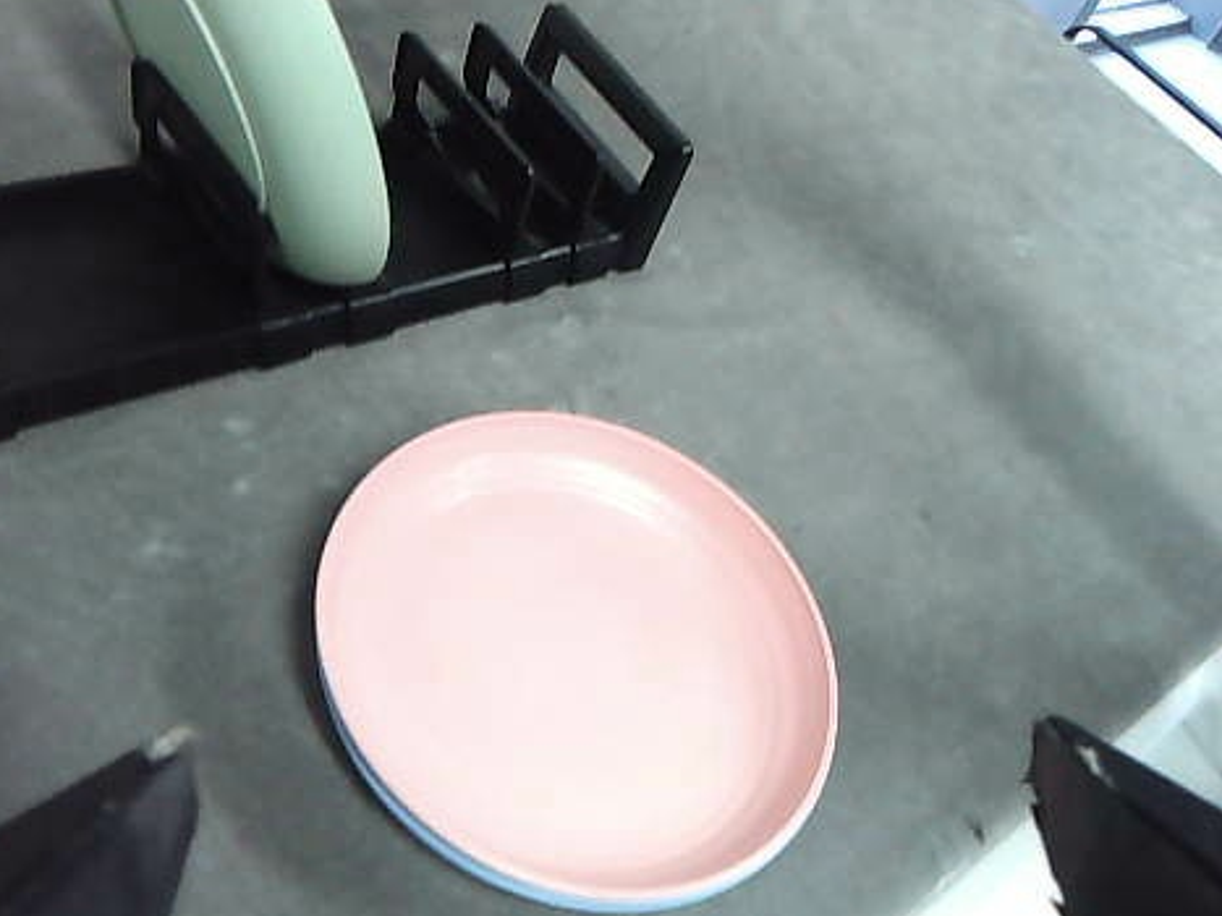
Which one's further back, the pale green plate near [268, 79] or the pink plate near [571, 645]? pink plate
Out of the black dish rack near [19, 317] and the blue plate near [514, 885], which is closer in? blue plate
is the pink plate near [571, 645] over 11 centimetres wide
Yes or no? Yes
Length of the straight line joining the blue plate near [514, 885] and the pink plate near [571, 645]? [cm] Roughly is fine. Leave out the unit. 11
